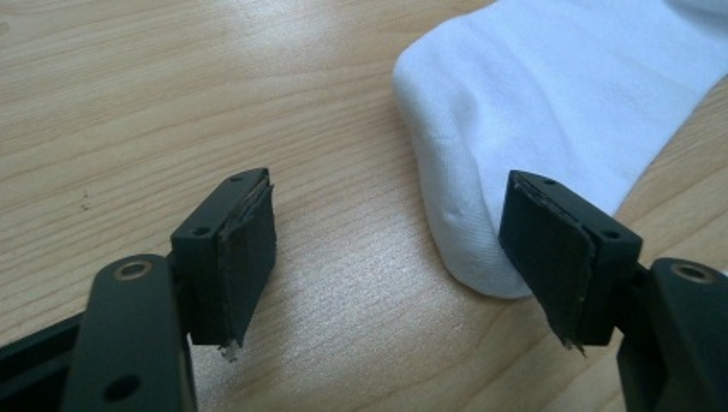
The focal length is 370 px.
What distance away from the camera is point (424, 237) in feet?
0.35

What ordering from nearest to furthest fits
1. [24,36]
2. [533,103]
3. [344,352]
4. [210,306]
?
[210,306]
[344,352]
[533,103]
[24,36]

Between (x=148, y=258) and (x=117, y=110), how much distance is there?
0.270ft

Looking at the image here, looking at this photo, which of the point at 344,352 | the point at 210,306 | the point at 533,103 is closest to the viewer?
the point at 210,306

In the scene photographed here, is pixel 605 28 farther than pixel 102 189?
Yes

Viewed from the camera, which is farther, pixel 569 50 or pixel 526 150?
pixel 569 50

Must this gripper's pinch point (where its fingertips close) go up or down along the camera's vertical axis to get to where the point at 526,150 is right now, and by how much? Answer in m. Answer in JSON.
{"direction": "up", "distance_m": 0.018}

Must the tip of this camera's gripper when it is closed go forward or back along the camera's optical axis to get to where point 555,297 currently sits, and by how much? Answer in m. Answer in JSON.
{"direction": "back", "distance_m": 0.036}

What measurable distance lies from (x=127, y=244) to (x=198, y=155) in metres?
0.03

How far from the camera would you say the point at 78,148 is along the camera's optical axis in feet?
0.39

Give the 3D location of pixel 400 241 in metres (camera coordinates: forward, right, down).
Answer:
(0.107, 0.011, 0.010)

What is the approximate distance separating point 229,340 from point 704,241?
0.440ft

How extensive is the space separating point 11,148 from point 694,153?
22.2cm

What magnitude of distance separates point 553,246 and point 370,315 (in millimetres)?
48

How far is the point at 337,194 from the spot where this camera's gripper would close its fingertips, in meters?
0.02

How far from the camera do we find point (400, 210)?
11.2cm

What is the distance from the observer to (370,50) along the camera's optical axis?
141 millimetres

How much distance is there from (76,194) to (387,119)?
99mm

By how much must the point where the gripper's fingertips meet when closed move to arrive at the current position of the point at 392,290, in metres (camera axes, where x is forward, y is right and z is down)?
(-0.011, -0.002, 0.021)

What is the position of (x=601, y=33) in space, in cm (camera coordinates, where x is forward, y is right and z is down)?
(14.7, 9.4, -6.9)

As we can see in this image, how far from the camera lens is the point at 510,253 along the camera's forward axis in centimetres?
9.0

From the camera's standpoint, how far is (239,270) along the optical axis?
7.4cm

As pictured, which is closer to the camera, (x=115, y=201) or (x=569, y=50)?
(x=115, y=201)

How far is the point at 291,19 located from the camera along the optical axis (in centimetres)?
14.7

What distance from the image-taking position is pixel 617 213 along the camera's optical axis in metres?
0.11

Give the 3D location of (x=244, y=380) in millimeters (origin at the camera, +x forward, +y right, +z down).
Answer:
(90, -29, 42)

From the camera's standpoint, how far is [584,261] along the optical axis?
0.07 meters
